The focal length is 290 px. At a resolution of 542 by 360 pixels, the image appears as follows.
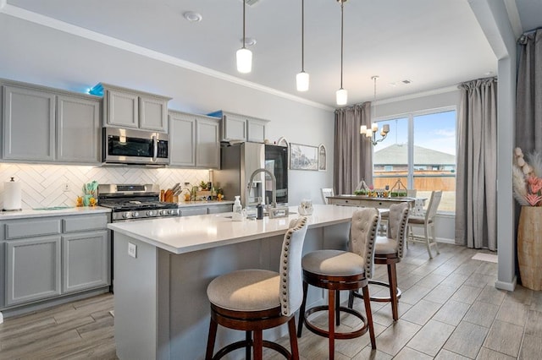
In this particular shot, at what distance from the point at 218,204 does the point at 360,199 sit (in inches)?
94.7

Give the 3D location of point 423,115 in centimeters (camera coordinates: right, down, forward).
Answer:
(322, -137, 618)

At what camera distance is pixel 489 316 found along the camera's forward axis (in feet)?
8.70

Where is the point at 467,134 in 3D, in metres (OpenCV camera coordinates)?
(3.64, -0.84, 5.44)

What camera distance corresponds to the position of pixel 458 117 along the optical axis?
220 inches

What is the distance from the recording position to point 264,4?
10.1 ft

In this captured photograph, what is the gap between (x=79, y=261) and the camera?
3016 mm

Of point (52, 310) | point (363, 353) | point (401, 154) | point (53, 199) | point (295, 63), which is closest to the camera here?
point (363, 353)

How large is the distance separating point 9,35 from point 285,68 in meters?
3.46

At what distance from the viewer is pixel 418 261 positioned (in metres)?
4.42

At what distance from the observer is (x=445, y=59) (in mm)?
4453

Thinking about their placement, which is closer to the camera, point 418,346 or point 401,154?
point 418,346

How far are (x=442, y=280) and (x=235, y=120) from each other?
3.71 metres

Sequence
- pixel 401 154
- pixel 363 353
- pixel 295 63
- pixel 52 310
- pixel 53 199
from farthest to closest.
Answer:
pixel 401 154, pixel 295 63, pixel 53 199, pixel 52 310, pixel 363 353

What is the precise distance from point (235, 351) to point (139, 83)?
11.7ft

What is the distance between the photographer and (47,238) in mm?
2818

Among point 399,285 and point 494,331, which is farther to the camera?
point 399,285

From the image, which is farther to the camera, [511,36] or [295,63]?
[295,63]

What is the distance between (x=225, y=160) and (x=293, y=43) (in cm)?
197

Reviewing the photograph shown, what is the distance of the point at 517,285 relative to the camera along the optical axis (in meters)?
3.44

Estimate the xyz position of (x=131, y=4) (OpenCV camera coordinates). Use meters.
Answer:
(-1.45, -1.83, 3.06)

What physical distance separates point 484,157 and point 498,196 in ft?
7.04

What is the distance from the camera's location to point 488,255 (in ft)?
15.6
